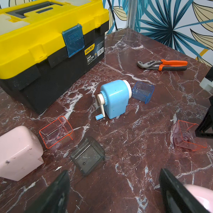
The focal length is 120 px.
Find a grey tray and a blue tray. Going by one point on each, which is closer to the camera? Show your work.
Grey tray: pixel (87, 155), depth ≈ 26.8 cm
Blue tray: pixel (143, 92), depth ≈ 39.0 cm
Comparison: 26.8 < 39.0
Answer: grey tray
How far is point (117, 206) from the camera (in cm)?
21.8
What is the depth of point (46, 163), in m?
0.255
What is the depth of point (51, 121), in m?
0.316
